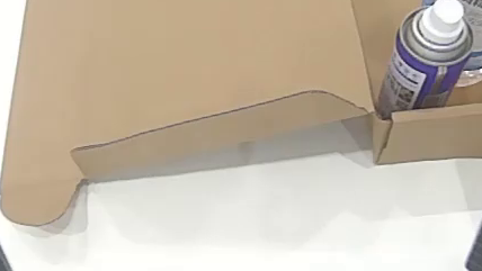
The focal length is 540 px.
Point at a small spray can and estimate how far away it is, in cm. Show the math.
Pixel: (435, 38)
Endpoints: (394, 51), (461, 71)
Size in pixels = √((461 − 394)² + (71 − 51)²) = 70 px
Actual size ≈ 4.1 cm
Depth = focal length × actual size / size in pixels = 540 × 4.1 / 70 = 31.6 cm
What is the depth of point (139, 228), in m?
0.377
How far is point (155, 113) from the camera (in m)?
0.385
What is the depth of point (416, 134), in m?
0.345
